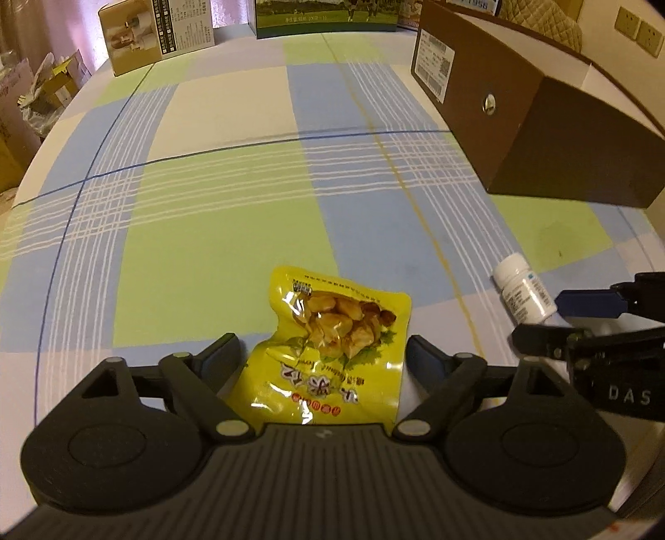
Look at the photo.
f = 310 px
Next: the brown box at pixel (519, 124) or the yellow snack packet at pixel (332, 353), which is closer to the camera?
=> The yellow snack packet is in front.
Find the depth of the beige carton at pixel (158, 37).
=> 343mm from the camera.
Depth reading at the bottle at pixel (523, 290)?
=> About 162mm from the camera.
